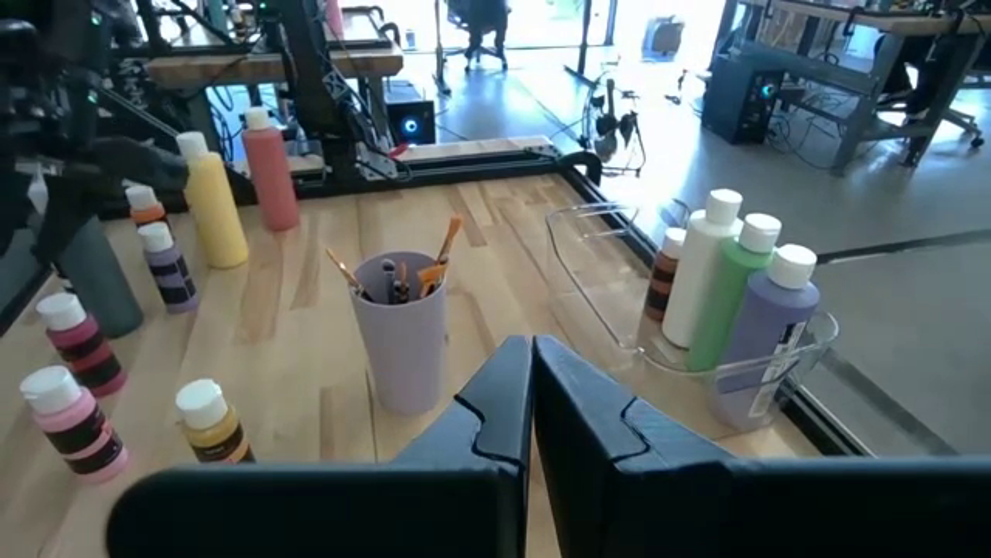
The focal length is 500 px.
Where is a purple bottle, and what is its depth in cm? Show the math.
Location: (166, 264)
Opposite edges: (151, 224), (185, 310)
Span in the image = √((185 - 151)² + (310 - 224)²) = 92 px
Physical span ≈ 10.1 cm
Distance from the camera = focal length × physical span / span in the image = 500 × 10.1 / 92 = 54.9 cm
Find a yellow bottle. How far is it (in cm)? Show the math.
Location: (208, 188)
Opposite edges: (190, 132), (230, 268)
Span in the image = √((230 - 190)² + (268 - 132)²) = 142 px
Physical span ≈ 16.5 cm
Distance from the camera = focal length × physical span / span in the image = 500 × 16.5 / 142 = 58.1 cm
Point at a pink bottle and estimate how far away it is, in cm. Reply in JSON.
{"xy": [73, 423], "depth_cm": 35.3}
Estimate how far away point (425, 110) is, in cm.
241.6
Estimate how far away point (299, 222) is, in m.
0.725
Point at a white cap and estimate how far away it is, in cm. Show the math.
Location: (50, 388)
Opposite edges: (38, 371), (62, 408)
Span in the image = √((62 - 38)² + (408 - 371)²) = 44 px
Physical span ≈ 3.1 cm
Distance from the camera = focal length × physical span / span in the image = 500 × 3.1 / 44 = 35.2 cm
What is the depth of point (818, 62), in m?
2.874
